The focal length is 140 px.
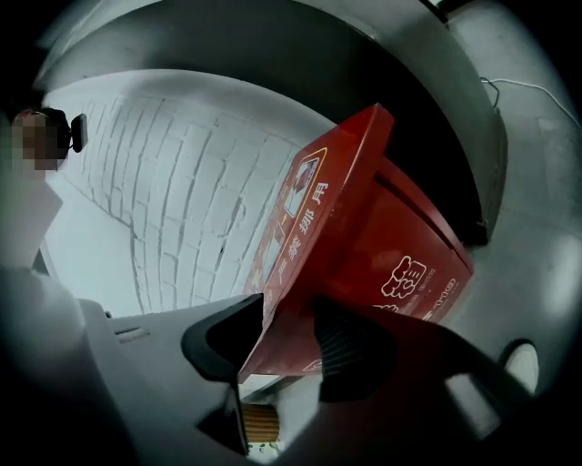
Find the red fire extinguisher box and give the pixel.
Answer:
(415, 249)

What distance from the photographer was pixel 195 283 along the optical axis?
0.37 meters

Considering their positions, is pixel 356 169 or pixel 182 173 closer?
pixel 356 169

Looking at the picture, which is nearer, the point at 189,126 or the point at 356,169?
the point at 356,169

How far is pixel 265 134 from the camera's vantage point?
10.04 inches

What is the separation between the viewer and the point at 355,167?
7.1cm

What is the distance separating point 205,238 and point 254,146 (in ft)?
0.84

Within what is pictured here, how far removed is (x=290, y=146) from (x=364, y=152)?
245 mm

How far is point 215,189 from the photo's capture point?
0.949 feet

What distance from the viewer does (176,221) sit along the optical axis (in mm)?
304

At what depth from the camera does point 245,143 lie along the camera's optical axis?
259mm

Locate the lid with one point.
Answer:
(309,227)

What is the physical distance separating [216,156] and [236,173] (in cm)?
6.2

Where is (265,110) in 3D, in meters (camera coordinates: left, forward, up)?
(0.055, 0.233, 0.254)

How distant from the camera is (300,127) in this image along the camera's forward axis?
0.25 m

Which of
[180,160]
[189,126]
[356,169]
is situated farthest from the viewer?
[180,160]

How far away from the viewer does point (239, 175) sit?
28.3 centimetres

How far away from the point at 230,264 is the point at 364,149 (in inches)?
15.11

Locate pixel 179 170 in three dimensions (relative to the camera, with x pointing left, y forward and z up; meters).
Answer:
(0.272, 0.264, 0.147)
